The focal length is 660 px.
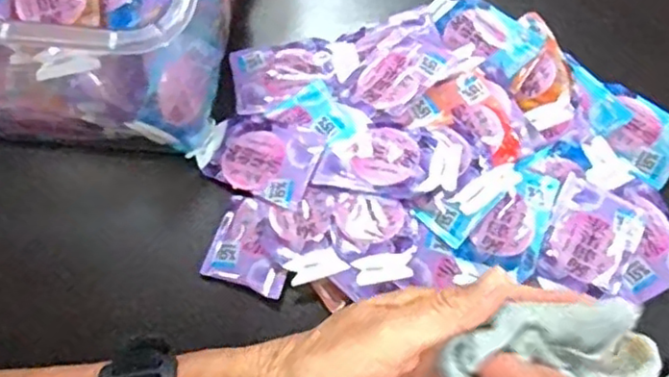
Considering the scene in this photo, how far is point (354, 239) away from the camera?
36.1 centimetres

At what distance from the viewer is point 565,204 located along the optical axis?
368 millimetres

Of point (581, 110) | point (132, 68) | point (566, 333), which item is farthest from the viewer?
point (581, 110)

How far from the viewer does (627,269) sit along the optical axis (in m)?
0.35

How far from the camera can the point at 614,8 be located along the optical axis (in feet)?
1.60

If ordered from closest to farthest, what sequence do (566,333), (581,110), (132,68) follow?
1. (566,333)
2. (132,68)
3. (581,110)

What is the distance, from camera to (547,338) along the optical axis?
299 millimetres

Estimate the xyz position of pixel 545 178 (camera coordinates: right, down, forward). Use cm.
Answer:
(12.0, -0.6, 37.3)

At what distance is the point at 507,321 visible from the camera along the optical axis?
0.957 feet

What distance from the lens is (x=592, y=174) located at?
0.38 meters

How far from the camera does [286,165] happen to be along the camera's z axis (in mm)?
378

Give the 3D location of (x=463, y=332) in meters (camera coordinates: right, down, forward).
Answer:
(0.057, 0.063, 0.289)

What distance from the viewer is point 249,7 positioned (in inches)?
17.43

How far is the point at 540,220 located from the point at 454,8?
149 mm

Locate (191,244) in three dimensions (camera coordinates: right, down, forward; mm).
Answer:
(-81, 32, 373)

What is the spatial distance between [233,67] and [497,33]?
0.17m

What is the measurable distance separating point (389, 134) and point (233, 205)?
0.327ft

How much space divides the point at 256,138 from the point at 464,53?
0.451 feet

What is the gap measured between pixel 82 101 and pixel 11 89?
0.122 ft

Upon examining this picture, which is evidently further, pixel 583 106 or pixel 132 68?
pixel 583 106

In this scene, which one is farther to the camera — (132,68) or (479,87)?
(479,87)

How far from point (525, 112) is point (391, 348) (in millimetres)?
185
